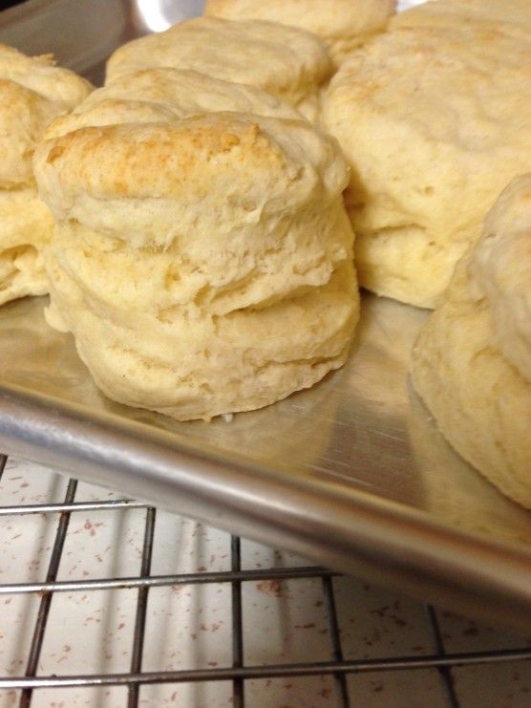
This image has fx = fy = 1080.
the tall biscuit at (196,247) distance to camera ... 20.5 cm
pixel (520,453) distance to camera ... 19.9 cm
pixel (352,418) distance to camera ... 22.9 cm
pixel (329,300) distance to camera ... 22.8 cm
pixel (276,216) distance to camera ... 20.7 cm
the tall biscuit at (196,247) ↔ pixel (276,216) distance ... 1.7 cm
